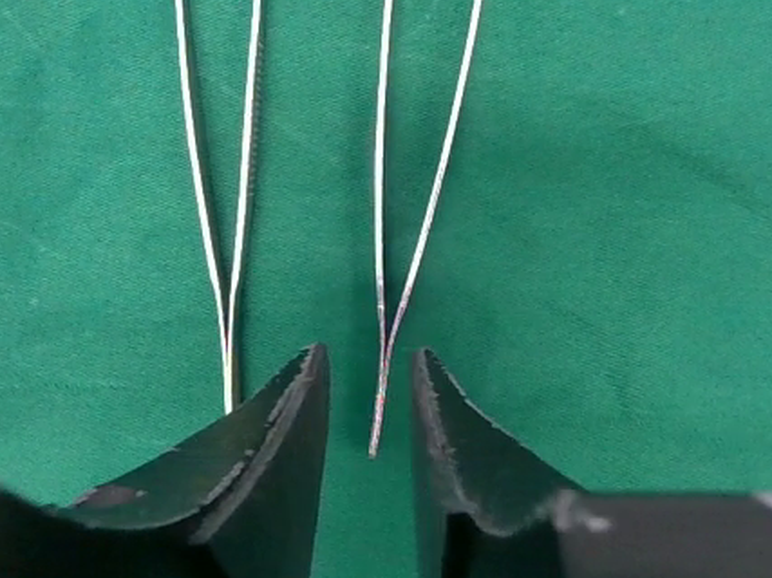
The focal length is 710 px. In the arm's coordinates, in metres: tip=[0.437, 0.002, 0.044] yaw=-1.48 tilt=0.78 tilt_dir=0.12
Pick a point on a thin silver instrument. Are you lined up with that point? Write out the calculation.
Thin silver instrument: at (387, 336)
Spot straight below the gripper: (378, 340)
Gap right in the picture: about 0.002 m
Gap up in the picture: about 0.001 m
Picture right, in the arm's axes = (cos(yaw), sin(yaw)) = (cos(-1.48), sin(-1.48)) = (0.091, -0.996)
Picture up, in the arm's axes = (-sin(yaw), cos(yaw)) = (0.996, 0.091)
Move = gap right * picture right + gap up * picture up = 0.002 * (0.091, -0.996) + 0.001 * (0.996, 0.091) = (0.001, -0.002) m
Goal = tip + move = (0.437, 0.002) + (0.001, -0.002) = (0.438, 0.000) m
Distance to move = sqrt(0.001^2 + (-0.002)^2) = 0.002 m
Lined up (within 0.02 m)? 0.002 < 0.02, so yes
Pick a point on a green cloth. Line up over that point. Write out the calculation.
Green cloth: at (700, 264)
Spot straight below the gripper: (378, 340)
Gap right in the picture: about 0.077 m
Gap up in the picture: about 0.019 m
Picture right, in the arm's axes = (cos(yaw), sin(yaw)) = (cos(-1.48), sin(-1.48)) = (0.091, -0.996)
Picture up, in the arm's axes = (-sin(yaw), cos(yaw)) = (0.996, 0.091)
Move = gap right * picture right + gap up * picture up = 0.077 * (0.091, -0.996) + 0.019 * (0.996, 0.091) = (0.026, -0.075) m
Goal = tip + move = (0.437, 0.002) + (0.026, -0.075) = (0.463, -0.073) m
Distance to move = sqrt(0.026^2 + (-0.075)^2) = 0.079 m
Lined up before the move (within 0.02 m)? 0.079 >= 0.02, so no
